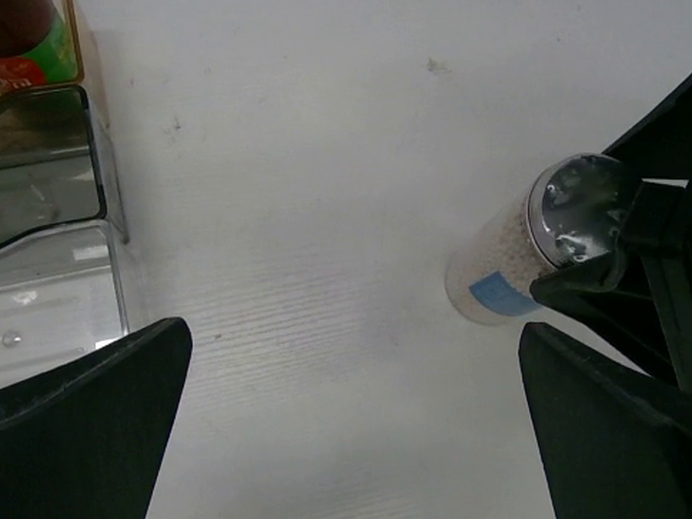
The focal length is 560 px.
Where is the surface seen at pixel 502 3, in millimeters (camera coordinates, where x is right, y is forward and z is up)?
(126, 440, 204)

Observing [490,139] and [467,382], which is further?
[490,139]

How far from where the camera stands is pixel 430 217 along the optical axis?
38.6 centimetres

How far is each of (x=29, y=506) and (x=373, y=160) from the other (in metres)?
0.333

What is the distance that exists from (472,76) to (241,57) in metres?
0.171

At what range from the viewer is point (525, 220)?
0.798ft

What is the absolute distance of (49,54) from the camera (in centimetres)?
30.4

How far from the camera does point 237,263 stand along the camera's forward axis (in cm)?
36.5

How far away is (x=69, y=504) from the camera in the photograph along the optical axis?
0.312ft

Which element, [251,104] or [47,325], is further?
[251,104]

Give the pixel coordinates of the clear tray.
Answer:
[103, 188]

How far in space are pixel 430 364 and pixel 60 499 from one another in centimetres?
28.8

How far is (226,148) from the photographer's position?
1.260 ft

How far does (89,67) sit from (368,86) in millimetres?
183

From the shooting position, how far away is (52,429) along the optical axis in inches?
3.56

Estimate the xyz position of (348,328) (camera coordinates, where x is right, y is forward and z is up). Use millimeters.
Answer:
(2, 361, -45)

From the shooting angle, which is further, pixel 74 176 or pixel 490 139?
pixel 490 139

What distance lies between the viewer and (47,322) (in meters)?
0.343
